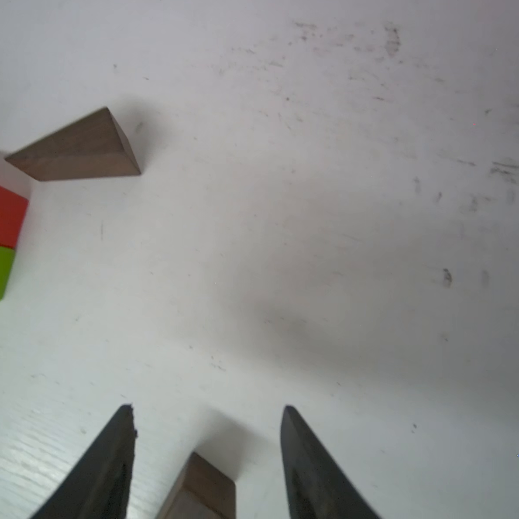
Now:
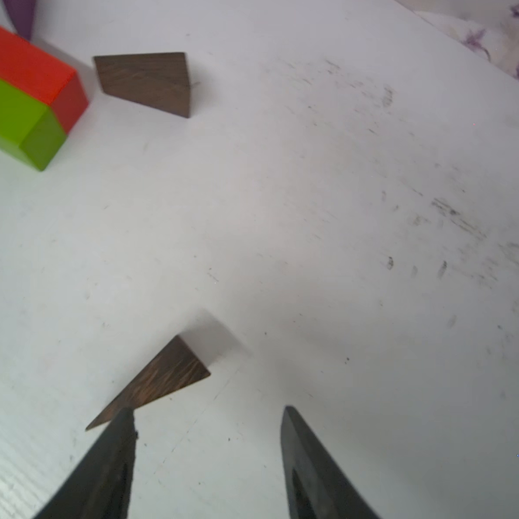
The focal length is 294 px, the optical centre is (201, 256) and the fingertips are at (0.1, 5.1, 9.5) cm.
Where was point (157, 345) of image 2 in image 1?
[173, 469]
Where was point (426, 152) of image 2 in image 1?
[467, 98]
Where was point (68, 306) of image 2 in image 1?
[67, 448]
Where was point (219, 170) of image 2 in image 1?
[193, 228]
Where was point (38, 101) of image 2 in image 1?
out of view
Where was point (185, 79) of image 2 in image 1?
[116, 141]
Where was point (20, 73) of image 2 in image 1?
out of view
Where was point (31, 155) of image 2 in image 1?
out of view
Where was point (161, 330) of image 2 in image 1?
[174, 449]
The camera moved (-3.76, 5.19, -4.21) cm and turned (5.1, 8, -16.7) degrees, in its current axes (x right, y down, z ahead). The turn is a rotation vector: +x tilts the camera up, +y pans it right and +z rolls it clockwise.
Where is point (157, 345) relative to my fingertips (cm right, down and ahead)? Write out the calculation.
In image 1: (173, 469)
Lens distortion: small
With the camera's turn undone = (173, 469) rotated by (-5.1, -8, 16.7) degrees = (56, 496)
Parallax in y = 496 - 345 = 151 px
Pixels from centre = 496 - 256 = 240 px
Depth = (focal length * move down - pixels from centre * move ahead) / parallax = (294 * 5.19 - 240 * (-4.21)) / 151 = (1525.86 - (-1010.4)) / 151 = 2536.26 / 151 = 16.8 cm
Right of the camera: about -2.5 cm
Down from the camera: about 4.8 cm
From the fingertips = (right, down, depth) - fingertips = (-2.5, 4.8, 16.8) - (0.1, 5.1, 9.5) = (-2.6, -0.3, 7.3) cm
Between the fingers? no
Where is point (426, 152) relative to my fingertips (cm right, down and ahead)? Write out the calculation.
In image 1: (467, 98)
Lens distortion: small
With the camera's turn undone = (467, 98) rotated by (-5.1, -8, 16.7) degrees = (419, 210)
Parallax in y = 210 - 152 = 58 px
Pixels from centre = 210 - 256 = -46 px
Depth = (focal length * move down - pixels from centre * move ahead) / parallax = (294 * 5.19 - (-46) * (-4.21)) / 58 = (1525.86 - 193.66) / 58 = 1332.2 / 58 = 23.0 cm
Right of the camera: about 17.6 cm
Down from the camera: about -7.6 cm
From the fingertips = (right, down, depth) - fingertips = (17.6, -7.6, 23.0) - (0.1, 5.1, 9.5) = (17.5, -12.7, 13.5) cm
Between the fingers? no
